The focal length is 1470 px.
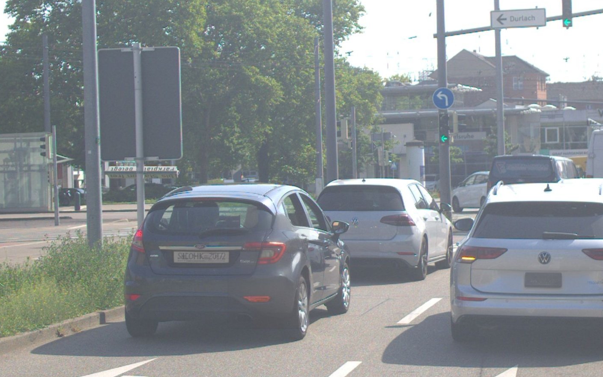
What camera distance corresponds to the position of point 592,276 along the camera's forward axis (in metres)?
12.1

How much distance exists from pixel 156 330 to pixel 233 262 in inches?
45.7

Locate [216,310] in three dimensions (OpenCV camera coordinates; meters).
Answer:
(-0.75, 1.06, 12.88)

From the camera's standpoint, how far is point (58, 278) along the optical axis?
1563 cm

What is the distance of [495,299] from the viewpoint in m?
12.2

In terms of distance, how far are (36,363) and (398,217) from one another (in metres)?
9.00

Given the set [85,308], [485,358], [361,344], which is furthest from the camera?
[85,308]

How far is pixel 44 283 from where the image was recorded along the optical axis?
49.0ft

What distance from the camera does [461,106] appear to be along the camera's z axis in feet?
132

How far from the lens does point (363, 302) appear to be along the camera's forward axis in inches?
685

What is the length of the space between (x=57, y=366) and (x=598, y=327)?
446cm

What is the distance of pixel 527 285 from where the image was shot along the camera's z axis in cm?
1232

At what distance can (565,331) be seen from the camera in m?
12.2

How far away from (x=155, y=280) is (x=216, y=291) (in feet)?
1.84

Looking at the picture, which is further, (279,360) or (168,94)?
(168,94)

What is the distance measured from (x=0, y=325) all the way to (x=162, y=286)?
1465mm

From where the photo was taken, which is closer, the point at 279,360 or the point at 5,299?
the point at 279,360

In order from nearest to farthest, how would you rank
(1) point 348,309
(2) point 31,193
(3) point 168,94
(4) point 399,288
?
1. (1) point 348,309
2. (4) point 399,288
3. (3) point 168,94
4. (2) point 31,193

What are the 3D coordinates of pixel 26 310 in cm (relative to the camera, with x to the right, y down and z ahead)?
(-247, 109, 1317)

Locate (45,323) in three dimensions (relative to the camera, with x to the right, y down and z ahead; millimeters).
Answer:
(-2367, 1239, 13586)

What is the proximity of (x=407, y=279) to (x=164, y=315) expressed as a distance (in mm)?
8271

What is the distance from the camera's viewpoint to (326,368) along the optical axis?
1163 centimetres

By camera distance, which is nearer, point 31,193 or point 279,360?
point 279,360
